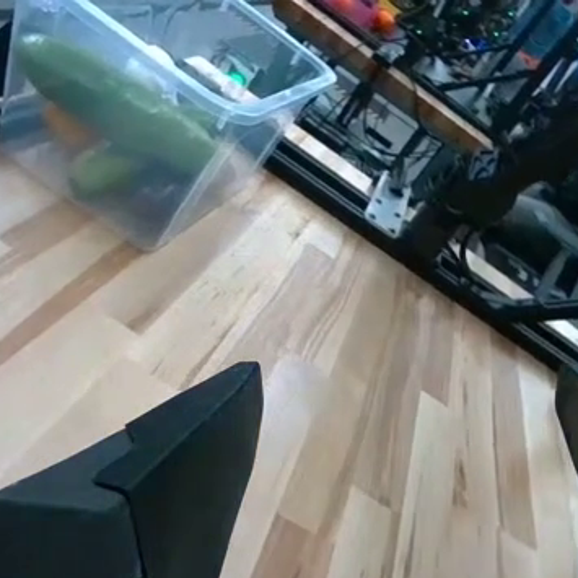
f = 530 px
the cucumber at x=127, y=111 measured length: 15.3 centimeters.
